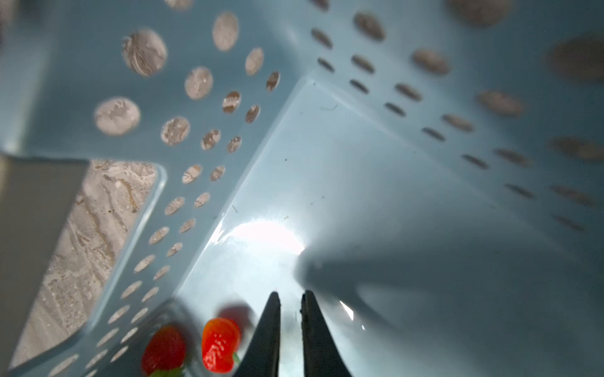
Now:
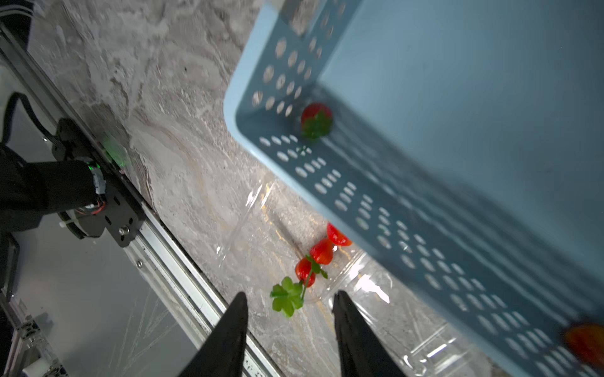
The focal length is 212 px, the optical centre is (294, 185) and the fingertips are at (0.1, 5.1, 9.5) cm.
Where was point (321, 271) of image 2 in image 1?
out of view
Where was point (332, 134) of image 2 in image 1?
[191, 365]
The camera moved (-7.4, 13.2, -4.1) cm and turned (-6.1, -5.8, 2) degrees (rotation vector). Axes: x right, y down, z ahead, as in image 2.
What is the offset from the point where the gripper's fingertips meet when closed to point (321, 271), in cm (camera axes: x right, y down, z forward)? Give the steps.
Same point in image 1: out of view, so can't triangulate
Depth ≈ 19.9 cm
Right of the camera ≈ 2.6 cm
Down from the camera ≈ 7.5 cm
Offset = (right, down, depth) - fingertips = (2.6, 7.5, 19.9) - (0.1, 5.1, 9.5) = (2.5, 2.4, 10.4) cm
Between the fingers? no
